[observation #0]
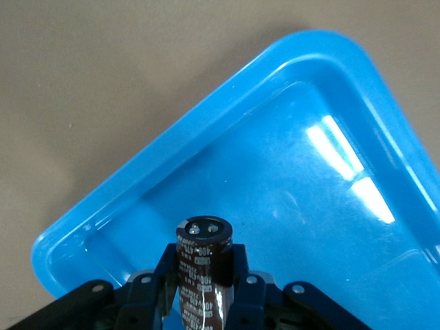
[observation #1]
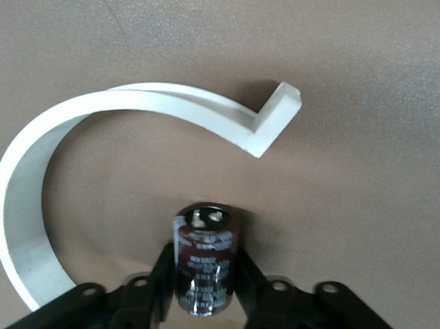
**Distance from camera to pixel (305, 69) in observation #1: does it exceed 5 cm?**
Yes

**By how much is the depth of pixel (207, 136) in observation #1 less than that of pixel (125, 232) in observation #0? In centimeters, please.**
7.8 cm

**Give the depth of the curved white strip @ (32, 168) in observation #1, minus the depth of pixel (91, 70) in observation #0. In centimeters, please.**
-3.9 cm

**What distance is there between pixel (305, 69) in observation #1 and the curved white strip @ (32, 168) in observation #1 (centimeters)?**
Approximately 13.3 cm

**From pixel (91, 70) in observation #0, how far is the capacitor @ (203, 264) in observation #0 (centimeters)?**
Approximately 14.3 cm

